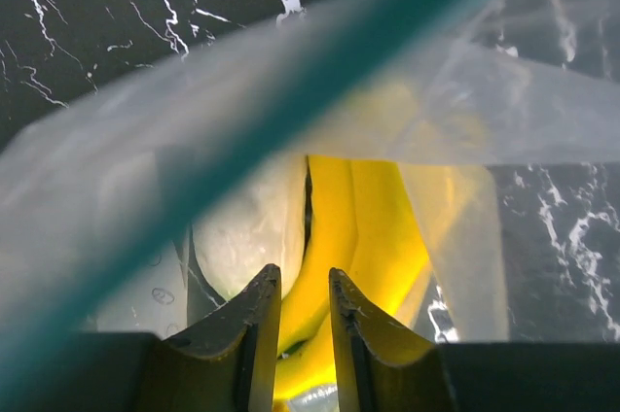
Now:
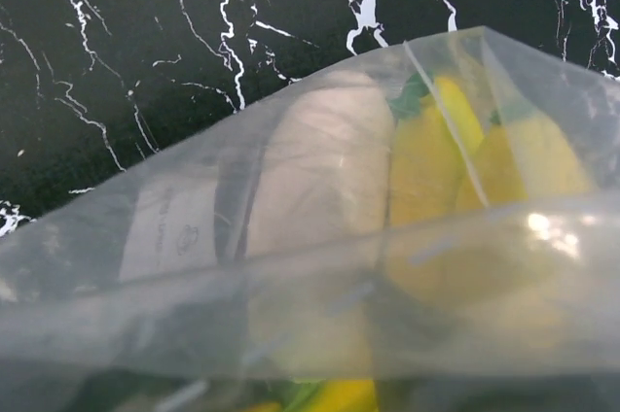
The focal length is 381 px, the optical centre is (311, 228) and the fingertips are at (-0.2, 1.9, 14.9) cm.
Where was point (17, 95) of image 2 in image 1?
out of view
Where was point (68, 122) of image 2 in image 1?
[34, 102]
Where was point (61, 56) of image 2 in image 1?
[23, 44]
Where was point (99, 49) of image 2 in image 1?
[58, 36]
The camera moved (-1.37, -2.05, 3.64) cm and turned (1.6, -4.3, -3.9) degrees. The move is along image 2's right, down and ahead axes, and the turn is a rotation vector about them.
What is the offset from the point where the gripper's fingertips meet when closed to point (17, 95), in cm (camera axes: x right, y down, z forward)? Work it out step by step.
Match in image 1: out of view, so can't triangulate
Depth ≈ 16.4 cm
Right of the camera ≈ -12.9 cm
Down from the camera ≈ -5.8 cm
From the fingertips = (right, down, depth) − fingertips = (-12.9, -5.8, 16.4) − (-0.2, 1.9, 14.9) = (-12.7, -7.7, 1.5) cm
Between the fingers? no
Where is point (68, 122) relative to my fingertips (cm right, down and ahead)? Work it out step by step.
Match in image 1: (34, 102)
Lens distortion: small, but the point shifts too little to triangulate reliably
Depth ≈ 16.9 cm
Right of the camera ≈ -11.0 cm
Down from the camera ≈ -4.7 cm
From the fingertips = (right, down, depth) − fingertips = (-11.0, -4.7, 16.9) − (-0.2, 1.9, 14.9) = (-10.8, -6.6, 2.0) cm
Between the fingers? no
